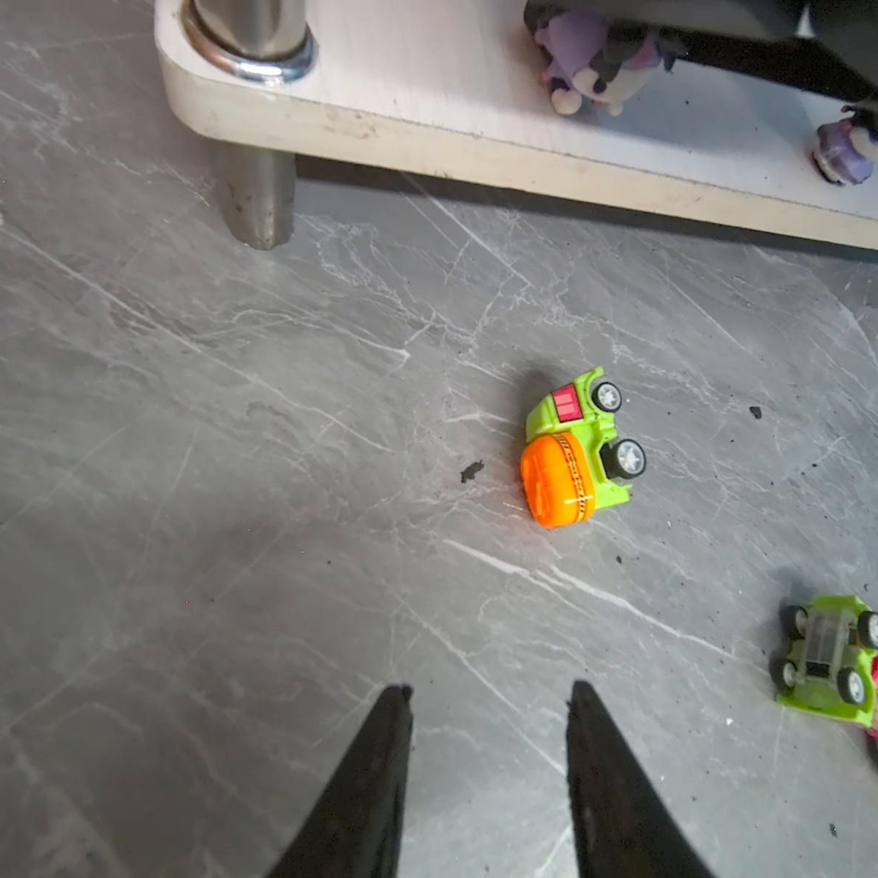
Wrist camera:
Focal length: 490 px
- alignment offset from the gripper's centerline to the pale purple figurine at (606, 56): Right: 3.5 cm / up: 11.4 cm.
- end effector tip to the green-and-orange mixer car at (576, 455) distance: 9.0 cm.
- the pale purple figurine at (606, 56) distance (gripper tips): 16.0 cm.
